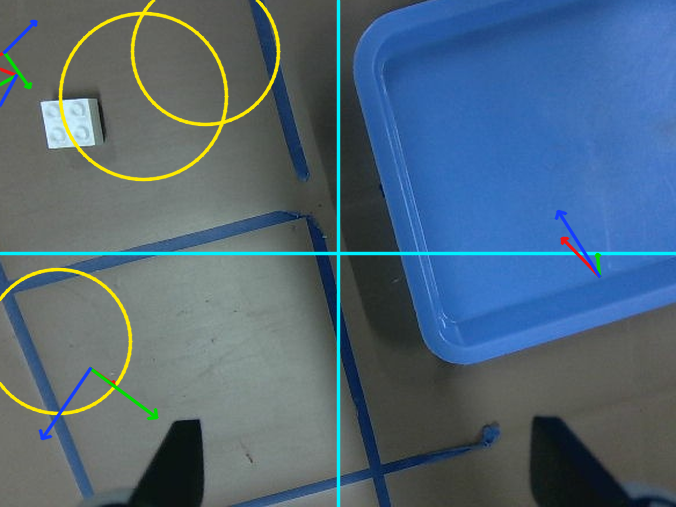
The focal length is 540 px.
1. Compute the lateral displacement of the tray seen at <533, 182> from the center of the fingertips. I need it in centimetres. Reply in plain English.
Around 14.9 centimeters right.
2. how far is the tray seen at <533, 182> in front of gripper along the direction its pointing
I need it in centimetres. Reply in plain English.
26.8 centimeters in the pointing direction.
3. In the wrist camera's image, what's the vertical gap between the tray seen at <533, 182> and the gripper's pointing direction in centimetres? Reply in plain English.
Moving 6.7 centimeters up aligns it.
